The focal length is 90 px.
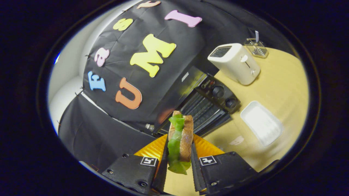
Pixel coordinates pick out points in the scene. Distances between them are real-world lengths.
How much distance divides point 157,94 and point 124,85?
35.8cm

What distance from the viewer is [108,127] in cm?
64.9

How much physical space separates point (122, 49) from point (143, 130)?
1.076 meters

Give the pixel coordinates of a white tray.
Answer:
[261, 123]

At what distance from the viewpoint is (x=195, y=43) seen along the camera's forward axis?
0.490 meters

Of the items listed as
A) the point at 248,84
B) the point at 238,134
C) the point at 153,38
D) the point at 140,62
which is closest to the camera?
the point at 238,134

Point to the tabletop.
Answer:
(283,81)

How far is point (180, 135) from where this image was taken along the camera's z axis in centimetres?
11.1

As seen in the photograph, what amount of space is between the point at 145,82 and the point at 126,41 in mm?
500

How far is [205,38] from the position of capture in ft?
1.492

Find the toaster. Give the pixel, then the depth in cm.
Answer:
(234, 63), 22.0 cm

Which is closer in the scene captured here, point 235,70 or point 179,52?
point 235,70

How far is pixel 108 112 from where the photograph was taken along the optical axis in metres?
0.927

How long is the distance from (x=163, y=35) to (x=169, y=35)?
0.147 feet

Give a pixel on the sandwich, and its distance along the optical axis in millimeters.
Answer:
[179,141], 103 millimeters

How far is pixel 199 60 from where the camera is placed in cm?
56.4

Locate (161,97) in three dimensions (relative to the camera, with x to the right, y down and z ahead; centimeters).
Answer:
(-13.0, -2.9, 76.7)

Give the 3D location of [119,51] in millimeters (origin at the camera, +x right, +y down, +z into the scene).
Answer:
(-513, -502, 557)

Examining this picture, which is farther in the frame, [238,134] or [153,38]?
[153,38]

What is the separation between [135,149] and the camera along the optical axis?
676mm

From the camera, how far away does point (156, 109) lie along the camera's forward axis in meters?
0.841

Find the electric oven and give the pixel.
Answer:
(201,103)
